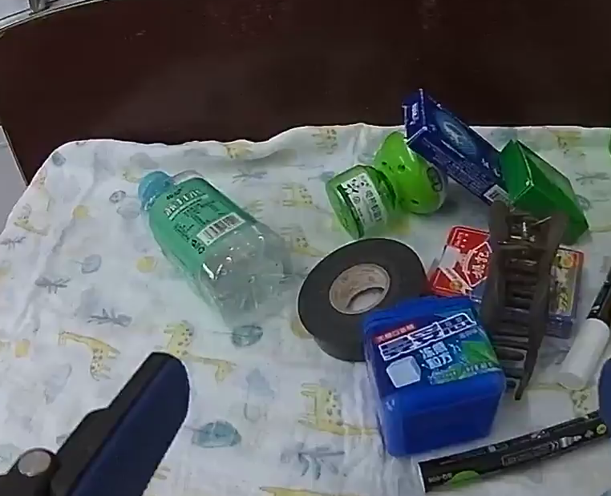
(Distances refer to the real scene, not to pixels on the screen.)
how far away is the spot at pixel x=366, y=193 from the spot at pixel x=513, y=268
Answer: approximately 111 millimetres
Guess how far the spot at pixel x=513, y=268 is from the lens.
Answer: approximately 233 millimetres
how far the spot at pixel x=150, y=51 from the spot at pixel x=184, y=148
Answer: approximately 89 millimetres
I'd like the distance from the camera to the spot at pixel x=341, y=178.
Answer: approximately 317 millimetres
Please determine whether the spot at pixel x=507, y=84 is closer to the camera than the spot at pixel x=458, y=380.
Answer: no
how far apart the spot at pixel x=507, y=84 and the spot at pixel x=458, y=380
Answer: approximately 266 millimetres
